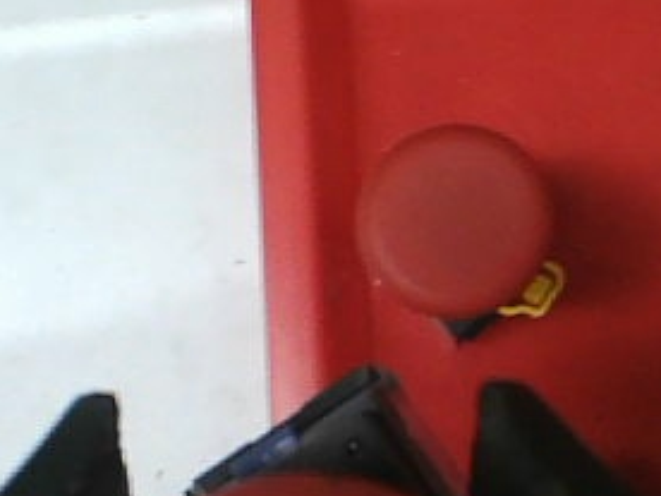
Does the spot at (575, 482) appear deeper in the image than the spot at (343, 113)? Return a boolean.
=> false
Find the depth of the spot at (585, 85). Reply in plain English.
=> The depth of the spot at (585, 85) is 0.305 m.
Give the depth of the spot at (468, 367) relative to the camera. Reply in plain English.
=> In this image, the depth of the spot at (468, 367) is roughly 0.296 m.
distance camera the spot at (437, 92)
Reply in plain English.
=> The spot at (437, 92) is at a depth of 0.308 m.
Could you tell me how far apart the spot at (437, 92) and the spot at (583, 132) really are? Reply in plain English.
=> From the spot at (437, 92) to the spot at (583, 132) it is 0.039 m.
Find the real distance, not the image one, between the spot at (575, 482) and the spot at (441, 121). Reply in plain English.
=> The distance separating the spot at (575, 482) and the spot at (441, 121) is roughly 0.218 m.
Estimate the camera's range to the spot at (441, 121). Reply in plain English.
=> In camera coordinates, the spot at (441, 121) has a depth of 0.307 m.
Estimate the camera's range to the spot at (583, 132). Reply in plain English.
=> The distance from the camera to the spot at (583, 132) is 0.303 m.
